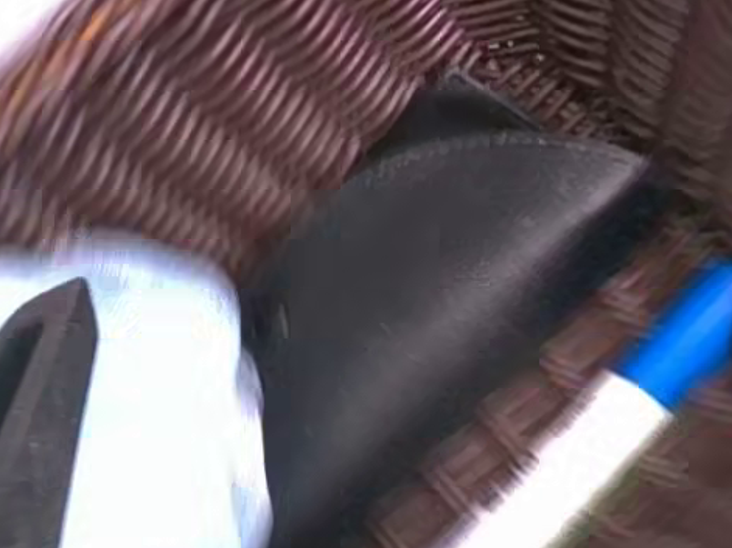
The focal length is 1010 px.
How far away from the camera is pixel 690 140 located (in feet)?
0.808

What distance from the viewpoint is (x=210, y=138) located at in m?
0.250

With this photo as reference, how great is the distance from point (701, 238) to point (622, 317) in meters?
0.029

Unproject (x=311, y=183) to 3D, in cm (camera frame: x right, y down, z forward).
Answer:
(-1.5, -2.4, 27.6)

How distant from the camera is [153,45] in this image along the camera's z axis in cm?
22.1

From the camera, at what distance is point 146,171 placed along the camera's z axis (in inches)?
9.67

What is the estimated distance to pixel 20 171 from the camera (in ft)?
0.724

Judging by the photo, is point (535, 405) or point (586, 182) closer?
point (586, 182)

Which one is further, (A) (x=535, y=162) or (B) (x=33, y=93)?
(A) (x=535, y=162)

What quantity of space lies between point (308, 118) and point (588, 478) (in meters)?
0.119

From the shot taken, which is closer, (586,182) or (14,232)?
(14,232)

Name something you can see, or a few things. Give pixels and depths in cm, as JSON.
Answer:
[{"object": "folded black cloth", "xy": [434, 291], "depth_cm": 25.0}, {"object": "blue cap", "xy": [692, 332], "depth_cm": 26.3}]

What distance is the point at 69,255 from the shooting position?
0.246 m

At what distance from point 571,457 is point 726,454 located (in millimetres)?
39

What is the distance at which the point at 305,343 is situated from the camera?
0.251 metres

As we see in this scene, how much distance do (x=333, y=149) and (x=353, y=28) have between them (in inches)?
1.32

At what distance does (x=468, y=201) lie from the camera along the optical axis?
0.833 feet

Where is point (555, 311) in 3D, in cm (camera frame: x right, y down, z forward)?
(5.0, 1.0, 26.8)
